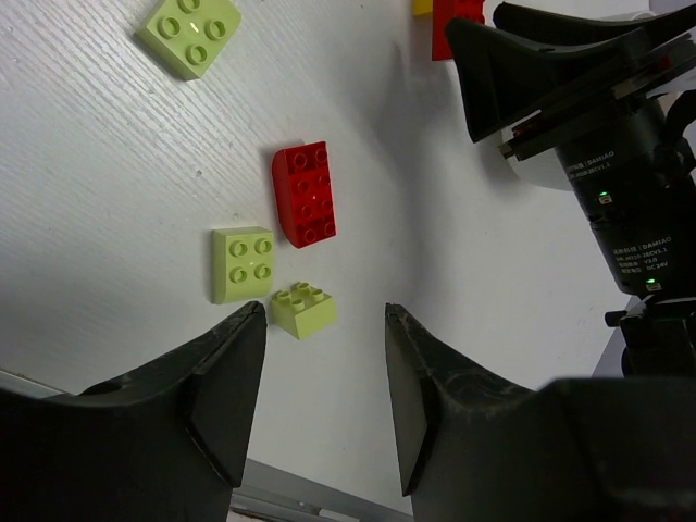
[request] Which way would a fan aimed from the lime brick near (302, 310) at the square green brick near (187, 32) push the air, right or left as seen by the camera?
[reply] left
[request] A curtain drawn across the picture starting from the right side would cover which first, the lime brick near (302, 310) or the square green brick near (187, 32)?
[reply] the lime brick
